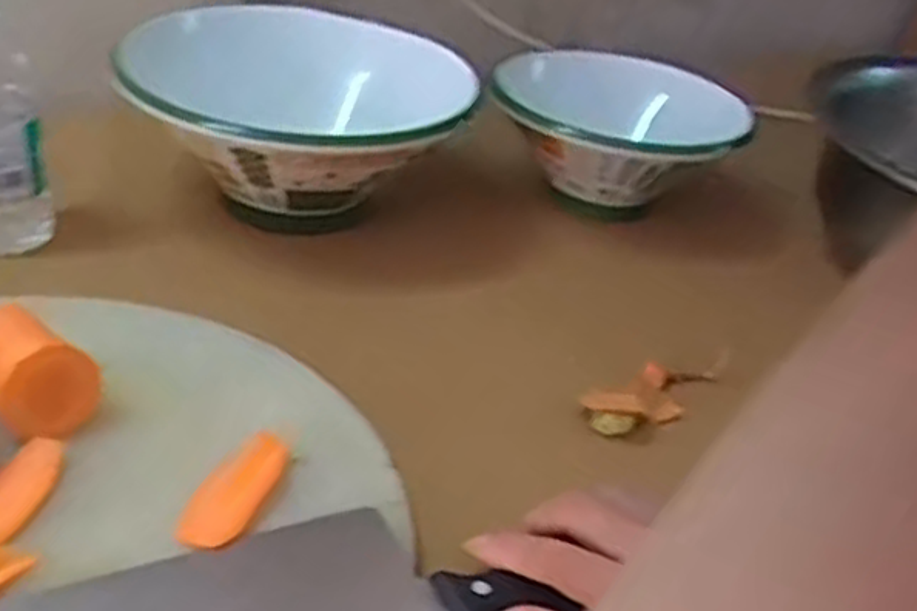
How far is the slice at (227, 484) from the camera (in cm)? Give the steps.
Edge pixels: (276, 434), (188, 547)
True size ≈ 6.5 cm
Size in pixels = √((276 - 188)² + (547 - 434)²) = 143 px
Focal length ≈ 1010 px
Depth = focal length × true size / size in pixels = 1010 × 6.5 / 143 = 45.9 cm
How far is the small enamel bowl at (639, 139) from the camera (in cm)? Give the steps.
Edge pixels: (489, 91), (756, 129)
True size ≈ 20.1 cm
Size in pixels = √((756 - 489)² + (129 - 91)²) = 270 px
Depth = focal length × true size / size in pixels = 1010 × 20.1 / 270 = 75.2 cm
